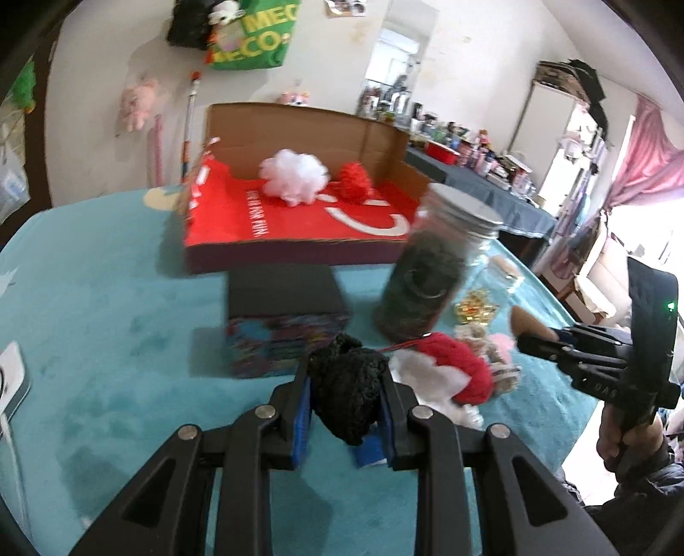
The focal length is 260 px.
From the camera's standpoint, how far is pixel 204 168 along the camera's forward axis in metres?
0.305

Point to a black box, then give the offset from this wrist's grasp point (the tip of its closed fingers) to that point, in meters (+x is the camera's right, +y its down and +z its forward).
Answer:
(284,321), offset (-0.029, -0.022, 0.001)

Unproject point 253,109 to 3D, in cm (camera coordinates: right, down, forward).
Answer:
(-14.1, -29.7, 32.1)

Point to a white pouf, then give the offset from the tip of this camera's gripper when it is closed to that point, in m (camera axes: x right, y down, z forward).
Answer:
[294, 173], offset (-0.065, -0.200, 0.191)

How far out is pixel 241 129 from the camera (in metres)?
0.337

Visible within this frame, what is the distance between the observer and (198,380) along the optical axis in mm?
151

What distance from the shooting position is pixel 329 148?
418 mm

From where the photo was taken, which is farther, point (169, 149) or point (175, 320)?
point (169, 149)

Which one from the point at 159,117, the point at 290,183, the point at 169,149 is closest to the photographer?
the point at 290,183

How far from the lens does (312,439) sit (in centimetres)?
14.5

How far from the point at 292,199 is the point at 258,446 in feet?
1.087

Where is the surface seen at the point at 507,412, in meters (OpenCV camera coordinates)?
(0.148, 0.104, 0.186)

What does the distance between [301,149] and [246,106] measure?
0.128 meters

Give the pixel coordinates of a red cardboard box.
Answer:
(299, 223)

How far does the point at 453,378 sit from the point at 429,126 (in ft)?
4.281

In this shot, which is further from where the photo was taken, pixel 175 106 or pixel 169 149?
pixel 169 149

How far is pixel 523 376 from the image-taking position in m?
0.223

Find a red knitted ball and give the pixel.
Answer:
(354, 182)

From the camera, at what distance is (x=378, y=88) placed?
105.2 cm

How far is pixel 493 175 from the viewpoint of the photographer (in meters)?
1.187

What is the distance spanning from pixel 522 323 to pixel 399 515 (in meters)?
0.178
